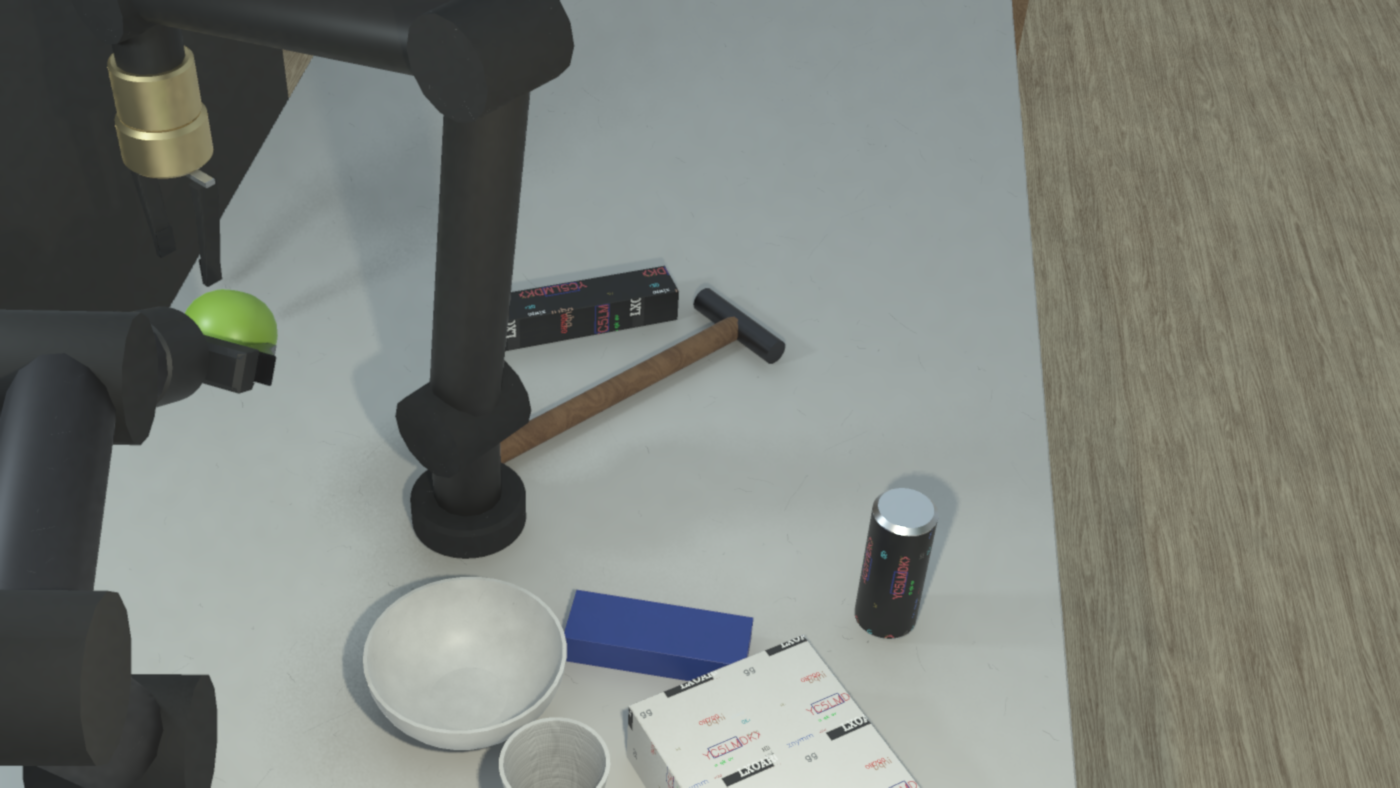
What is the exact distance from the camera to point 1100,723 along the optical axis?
2214mm

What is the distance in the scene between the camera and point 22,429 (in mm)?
1001

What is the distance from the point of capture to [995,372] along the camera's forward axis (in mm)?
1651

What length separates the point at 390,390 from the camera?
5.187 ft

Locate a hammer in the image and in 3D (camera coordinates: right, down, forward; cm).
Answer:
[650, 372], at (-4.8, -2.1, 158.8)

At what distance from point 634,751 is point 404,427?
334 mm

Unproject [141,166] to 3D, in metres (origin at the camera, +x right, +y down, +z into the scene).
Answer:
(-0.495, -0.202, 1.448)

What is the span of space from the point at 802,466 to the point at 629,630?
0.925 feet

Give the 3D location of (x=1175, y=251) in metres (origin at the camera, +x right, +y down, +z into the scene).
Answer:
(0.890, -0.267, 3.058)

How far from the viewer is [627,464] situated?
1.521m

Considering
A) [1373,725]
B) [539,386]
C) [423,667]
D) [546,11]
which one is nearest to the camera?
[546,11]

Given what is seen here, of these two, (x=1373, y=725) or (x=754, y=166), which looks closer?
(x=754, y=166)

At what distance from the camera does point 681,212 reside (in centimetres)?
183.3

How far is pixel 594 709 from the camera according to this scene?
1306 millimetres

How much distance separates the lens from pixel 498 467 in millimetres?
1402

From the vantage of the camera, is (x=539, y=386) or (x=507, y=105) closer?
(x=507, y=105)

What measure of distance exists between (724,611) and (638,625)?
0.091 metres

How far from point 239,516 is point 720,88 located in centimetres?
88.4

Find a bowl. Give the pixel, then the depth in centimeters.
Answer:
(465, 661), 132.9 centimeters
